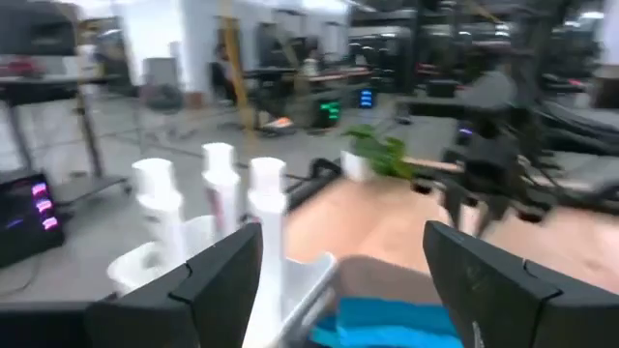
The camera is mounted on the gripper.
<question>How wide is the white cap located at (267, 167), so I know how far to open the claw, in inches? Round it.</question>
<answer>About 1 in.</answer>
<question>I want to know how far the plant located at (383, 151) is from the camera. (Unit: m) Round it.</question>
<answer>About 0.68 m.</answer>
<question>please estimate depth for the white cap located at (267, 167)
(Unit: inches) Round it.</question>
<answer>About 11 in.</answer>
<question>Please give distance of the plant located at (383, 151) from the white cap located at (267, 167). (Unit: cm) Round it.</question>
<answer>About 45 cm.</answer>
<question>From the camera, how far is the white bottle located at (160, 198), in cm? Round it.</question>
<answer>About 27 cm.</answer>
